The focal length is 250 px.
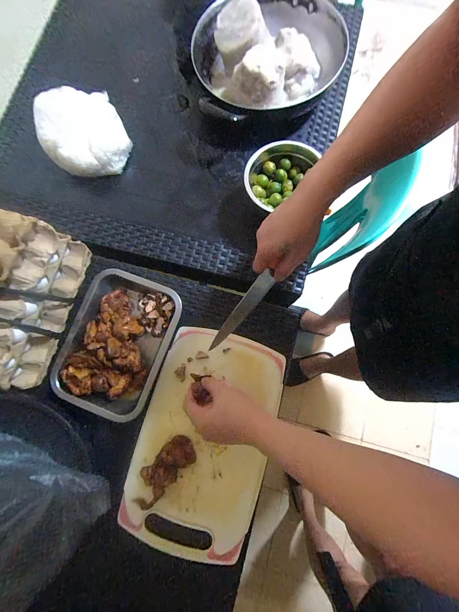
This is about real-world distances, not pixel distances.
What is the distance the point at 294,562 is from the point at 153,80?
1.83 metres

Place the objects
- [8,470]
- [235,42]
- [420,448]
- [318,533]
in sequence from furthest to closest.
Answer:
[420,448] → [318,533] → [235,42] → [8,470]

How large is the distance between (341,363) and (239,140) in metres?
0.82

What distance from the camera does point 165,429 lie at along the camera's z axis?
1.559 feet

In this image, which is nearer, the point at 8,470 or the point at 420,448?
the point at 8,470

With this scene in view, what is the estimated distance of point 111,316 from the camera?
0.50 meters

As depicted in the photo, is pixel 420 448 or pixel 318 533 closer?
pixel 318 533

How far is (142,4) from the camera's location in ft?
2.14

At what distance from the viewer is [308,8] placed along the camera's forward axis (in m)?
0.59

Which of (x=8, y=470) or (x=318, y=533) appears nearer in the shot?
(x=8, y=470)

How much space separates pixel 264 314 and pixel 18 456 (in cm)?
50.8

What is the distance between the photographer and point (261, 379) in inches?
19.11

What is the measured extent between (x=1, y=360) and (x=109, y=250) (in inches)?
10.72

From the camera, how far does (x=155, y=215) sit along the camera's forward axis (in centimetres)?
56.7

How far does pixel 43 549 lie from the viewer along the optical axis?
419mm

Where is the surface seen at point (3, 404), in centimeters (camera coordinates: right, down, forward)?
(-40.3, 17.5, 45.3)

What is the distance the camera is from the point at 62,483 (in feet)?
1.38

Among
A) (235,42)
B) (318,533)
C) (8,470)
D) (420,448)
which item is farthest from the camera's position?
(420,448)

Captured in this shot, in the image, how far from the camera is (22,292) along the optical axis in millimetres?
410

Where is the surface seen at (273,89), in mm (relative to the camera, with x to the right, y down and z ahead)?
(92, -455, 534)

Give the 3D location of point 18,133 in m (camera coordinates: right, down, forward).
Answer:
(-0.501, -0.409, 0.603)

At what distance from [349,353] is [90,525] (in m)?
0.89

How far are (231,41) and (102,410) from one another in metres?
0.79
